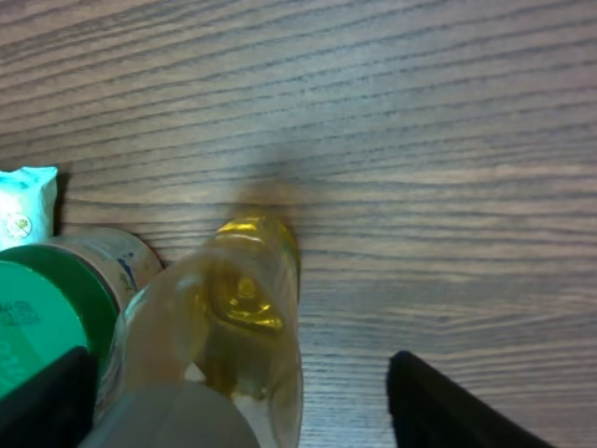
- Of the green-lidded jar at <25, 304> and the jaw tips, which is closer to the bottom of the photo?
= the jaw tips
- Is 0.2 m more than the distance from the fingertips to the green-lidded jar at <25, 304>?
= yes
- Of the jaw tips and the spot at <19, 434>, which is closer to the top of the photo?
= the jaw tips
